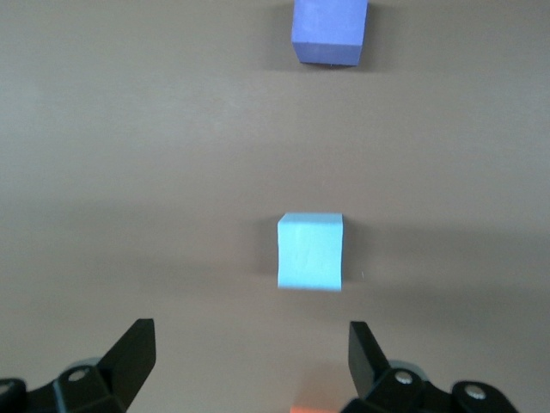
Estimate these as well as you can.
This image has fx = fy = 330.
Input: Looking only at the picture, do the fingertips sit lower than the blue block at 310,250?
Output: Yes
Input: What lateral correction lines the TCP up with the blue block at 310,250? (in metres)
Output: 0.042 metres right
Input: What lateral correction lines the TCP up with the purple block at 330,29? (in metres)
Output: 0.057 metres right
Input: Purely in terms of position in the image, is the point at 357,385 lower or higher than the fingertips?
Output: Lower
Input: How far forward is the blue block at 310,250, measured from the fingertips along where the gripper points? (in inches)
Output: Approx. 5.5 inches
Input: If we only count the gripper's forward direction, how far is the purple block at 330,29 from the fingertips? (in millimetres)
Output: Approx. 135 millimetres
